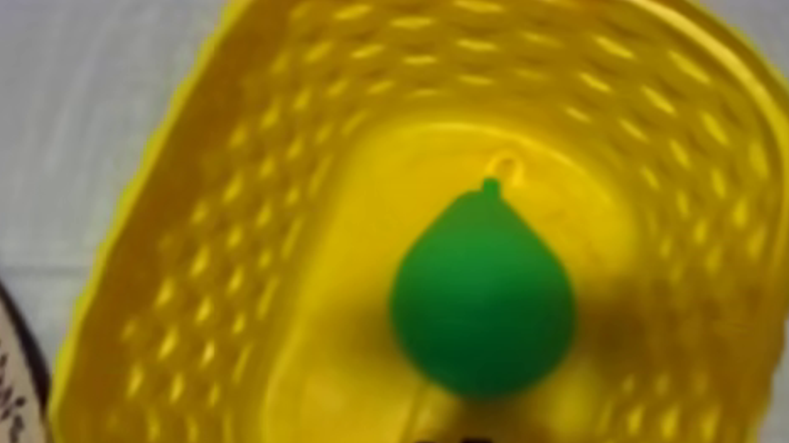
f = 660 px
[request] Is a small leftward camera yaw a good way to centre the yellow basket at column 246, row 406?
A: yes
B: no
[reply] A
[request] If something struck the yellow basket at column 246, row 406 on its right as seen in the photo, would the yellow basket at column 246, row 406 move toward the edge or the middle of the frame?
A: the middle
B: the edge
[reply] B
